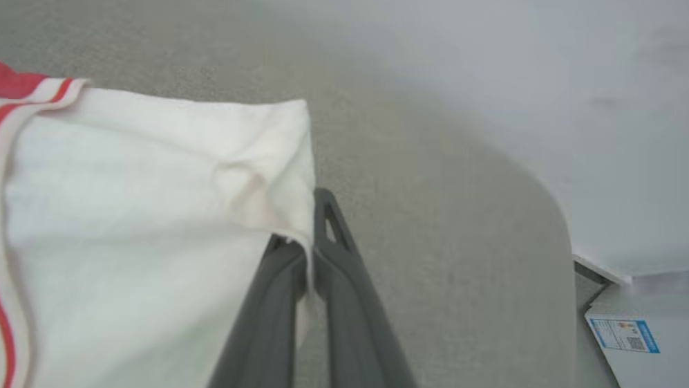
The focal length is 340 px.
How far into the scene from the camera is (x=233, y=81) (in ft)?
0.801

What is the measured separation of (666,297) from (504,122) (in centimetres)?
55.2

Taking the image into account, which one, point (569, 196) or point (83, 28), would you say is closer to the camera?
point (83, 28)

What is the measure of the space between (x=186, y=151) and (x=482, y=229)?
25.1 centimetres

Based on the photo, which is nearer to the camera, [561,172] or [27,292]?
[27,292]

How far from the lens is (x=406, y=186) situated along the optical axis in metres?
0.285

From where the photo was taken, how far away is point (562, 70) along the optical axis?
0.438 meters

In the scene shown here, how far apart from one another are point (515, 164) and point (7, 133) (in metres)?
0.435

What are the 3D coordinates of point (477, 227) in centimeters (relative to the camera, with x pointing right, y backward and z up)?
(11.4, -30.9, -2.8)

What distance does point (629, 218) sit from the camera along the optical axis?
0.660m

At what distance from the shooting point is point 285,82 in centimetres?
26.8

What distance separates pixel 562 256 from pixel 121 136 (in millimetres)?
403

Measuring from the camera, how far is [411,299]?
0.823ft

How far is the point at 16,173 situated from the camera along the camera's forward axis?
163 millimetres

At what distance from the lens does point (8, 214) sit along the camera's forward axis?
0.158 m

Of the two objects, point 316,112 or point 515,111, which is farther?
point 515,111

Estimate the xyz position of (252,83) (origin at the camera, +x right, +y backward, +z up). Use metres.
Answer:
(-0.071, -0.252, 0.086)

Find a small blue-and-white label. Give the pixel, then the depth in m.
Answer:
[625, 335], 0.749 m
